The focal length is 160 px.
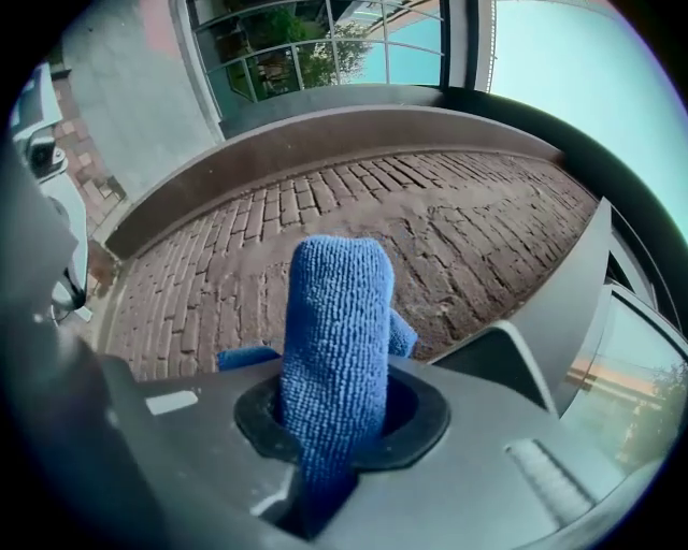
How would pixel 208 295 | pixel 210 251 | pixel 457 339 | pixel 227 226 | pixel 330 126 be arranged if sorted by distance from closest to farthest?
pixel 457 339 → pixel 208 295 → pixel 210 251 → pixel 227 226 → pixel 330 126

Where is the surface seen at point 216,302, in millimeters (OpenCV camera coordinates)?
(-326, 80, 345)

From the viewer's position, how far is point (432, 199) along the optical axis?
18.63 inches

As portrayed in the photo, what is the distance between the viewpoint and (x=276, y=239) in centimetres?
43.9

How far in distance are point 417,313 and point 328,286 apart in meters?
0.272

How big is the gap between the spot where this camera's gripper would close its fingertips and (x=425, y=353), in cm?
21.4

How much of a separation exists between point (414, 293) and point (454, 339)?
0.114m

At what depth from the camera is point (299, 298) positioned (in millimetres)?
65

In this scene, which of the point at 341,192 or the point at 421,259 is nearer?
the point at 421,259

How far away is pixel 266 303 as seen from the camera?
0.331 meters

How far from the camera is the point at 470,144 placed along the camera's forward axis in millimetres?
764

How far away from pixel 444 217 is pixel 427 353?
37.9cm

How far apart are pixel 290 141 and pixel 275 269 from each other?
2.009 ft

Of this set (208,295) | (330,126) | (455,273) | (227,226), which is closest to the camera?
(455,273)

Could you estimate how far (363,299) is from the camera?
0.060 meters

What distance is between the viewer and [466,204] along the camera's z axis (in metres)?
0.451

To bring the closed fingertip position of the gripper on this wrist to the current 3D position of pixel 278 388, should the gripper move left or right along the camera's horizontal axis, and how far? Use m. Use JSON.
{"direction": "left", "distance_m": 0.022}

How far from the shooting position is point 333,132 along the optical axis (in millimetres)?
608

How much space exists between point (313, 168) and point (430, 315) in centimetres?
74.9

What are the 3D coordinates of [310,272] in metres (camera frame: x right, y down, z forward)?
(-0.015, 0.001, 0.066)

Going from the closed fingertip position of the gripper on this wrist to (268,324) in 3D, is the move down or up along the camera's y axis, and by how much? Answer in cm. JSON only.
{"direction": "down", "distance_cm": 5.7}

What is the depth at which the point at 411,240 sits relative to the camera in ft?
1.262

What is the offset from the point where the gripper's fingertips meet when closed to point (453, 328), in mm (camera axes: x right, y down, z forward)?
(204, 52, 150)

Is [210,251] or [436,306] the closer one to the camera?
[436,306]

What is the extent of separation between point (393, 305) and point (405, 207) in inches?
12.43

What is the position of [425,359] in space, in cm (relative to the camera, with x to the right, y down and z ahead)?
(13.3, 14.7, 23.5)

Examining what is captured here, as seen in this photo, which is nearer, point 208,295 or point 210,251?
point 208,295
